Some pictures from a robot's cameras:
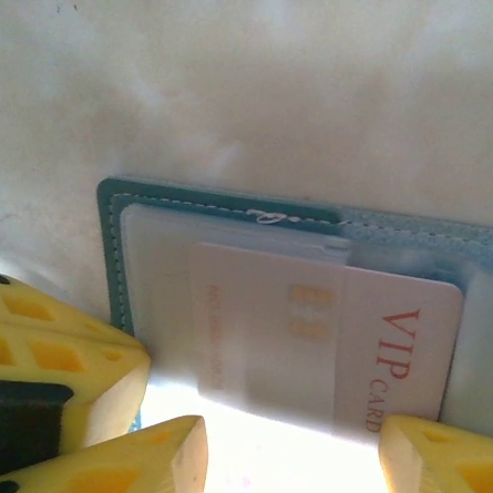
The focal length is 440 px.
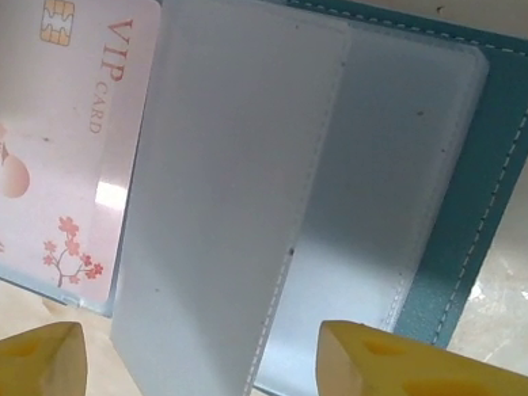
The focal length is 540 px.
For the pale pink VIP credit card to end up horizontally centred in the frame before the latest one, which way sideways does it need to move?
Left
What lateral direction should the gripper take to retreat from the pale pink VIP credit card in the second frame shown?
Right
